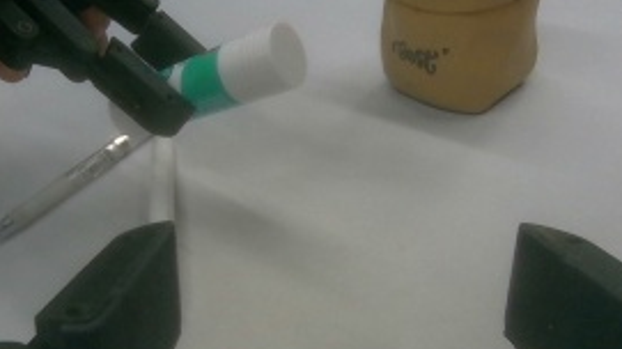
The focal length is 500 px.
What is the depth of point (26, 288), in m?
0.249
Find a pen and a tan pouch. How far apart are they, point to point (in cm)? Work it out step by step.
Pen: pixel (90, 168), depth: about 30.5 cm
Tan pouch: pixel (457, 40), depth: about 24.3 cm
Gap across the image: about 21.2 cm
Depth gap = 30.5 - 24.3 = 6.2 cm
Straight-line distance = sqrt(gap across the image^2 + depth gap^2) = sqrt(21.2^2 + 6.2^2) = 22.1 cm
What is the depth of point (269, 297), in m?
0.212
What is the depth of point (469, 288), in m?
0.194
